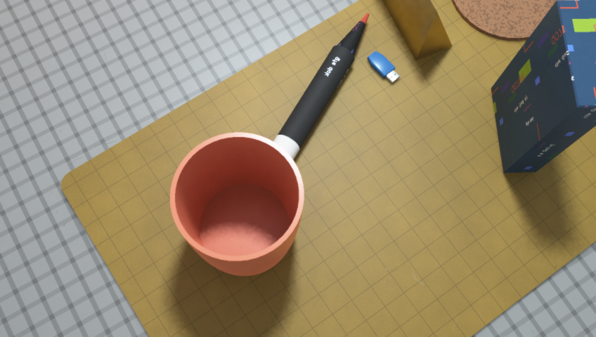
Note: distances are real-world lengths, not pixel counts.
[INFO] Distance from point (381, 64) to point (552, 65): 5 in
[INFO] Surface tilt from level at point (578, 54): 0°
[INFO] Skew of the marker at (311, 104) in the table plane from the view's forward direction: 25°
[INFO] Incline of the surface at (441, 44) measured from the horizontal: 90°
